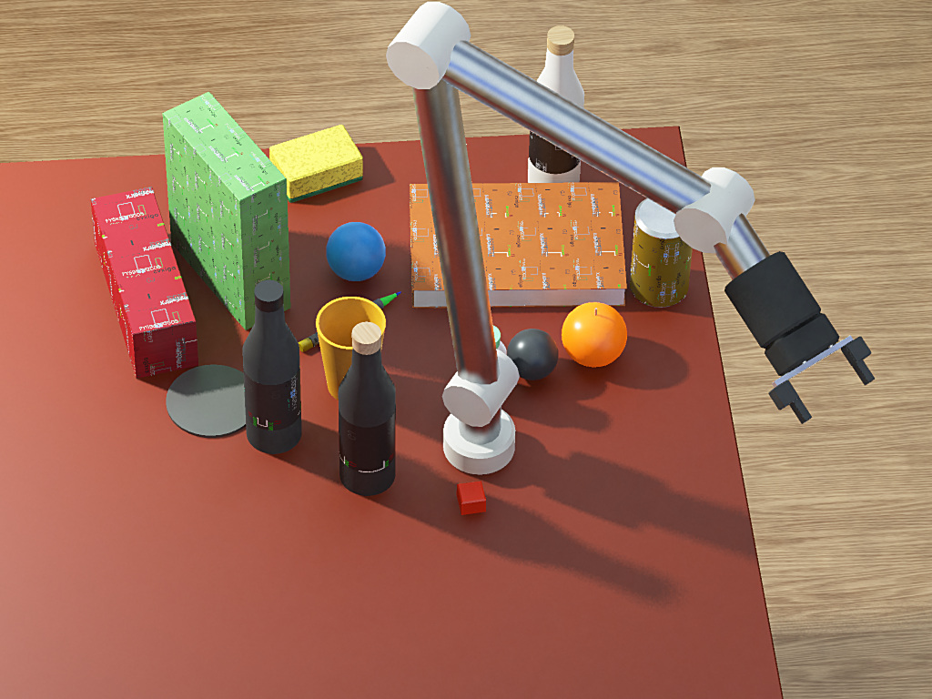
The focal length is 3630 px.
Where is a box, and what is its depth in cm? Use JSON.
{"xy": [225, 205], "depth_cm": 391.2}
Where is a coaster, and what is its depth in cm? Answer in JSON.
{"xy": [207, 401], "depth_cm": 395.6}
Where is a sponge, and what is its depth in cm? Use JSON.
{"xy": [318, 162], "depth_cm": 414.6}
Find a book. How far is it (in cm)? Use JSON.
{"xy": [531, 245], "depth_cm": 407.9}
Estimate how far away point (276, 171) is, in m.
3.898
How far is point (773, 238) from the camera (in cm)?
536.6
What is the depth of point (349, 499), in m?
3.876
